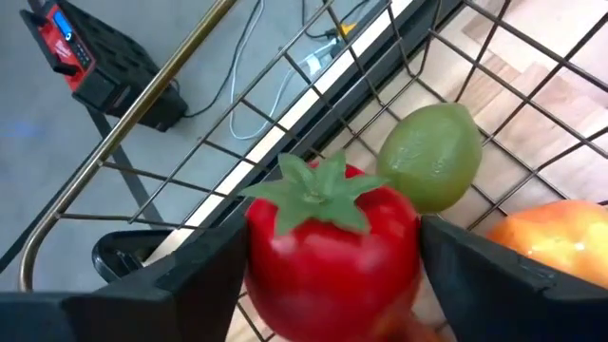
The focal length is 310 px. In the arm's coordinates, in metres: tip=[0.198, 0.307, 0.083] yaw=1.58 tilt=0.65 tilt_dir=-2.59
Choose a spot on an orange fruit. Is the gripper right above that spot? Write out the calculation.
Orange fruit: pixel (560, 238)
Where the gripper would land: (335, 227)
Offset right in the image ≈ 0.076 m
Offset up in the image ≈ -0.005 m
Image right, in the arm's axes = (cos(yaw), sin(yaw)) = (cos(1.58), sin(1.58)) = (-0.009, 1.000)
Image up, in the arm's axes = (-sin(yaw), cos(yaw)) = (-1.000, -0.009)
Move = offset right · image right + offset up · image up = 0.076 · (-0.009, 1.000) + (-0.005) · (-1.000, -0.009) = (0.004, 0.076) m
New position = tip + move = (0.198, 0.307) + (0.004, 0.076) = (0.202, 0.383) m
Distance to move = √(0.004² + 0.076²) = 0.076 m
Lined up (within 0.02 m)? 0.076 ≥ 0.02, so no
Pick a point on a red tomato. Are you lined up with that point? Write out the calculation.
Red tomato: pixel (332, 256)
Where the gripper would land: (335, 227)
Offset right in the image ≈ 0.006 m
Offset up in the image ≈ -0.009 m
Image right, in the arm's axes = (cos(yaw), sin(yaw)) = (cos(1.58), sin(1.58)) = (-0.009, 1.000)
Image up, in the arm's axes = (-sin(yaw), cos(yaw)) = (-1.000, -0.009)
Move = offset right · image right + offset up · image up = 0.006 · (-0.009, 1.000) + (-0.009) · (-1.000, -0.009) = (0.009, 0.006) m
New position = tip + move = (0.198, 0.307) + (0.009, 0.006) = (0.207, 0.313) m
Distance to move = √(0.009² + 0.006²) = 0.011 m
Lined up (within 0.02 m)? 0.011 < 0.02, so yes
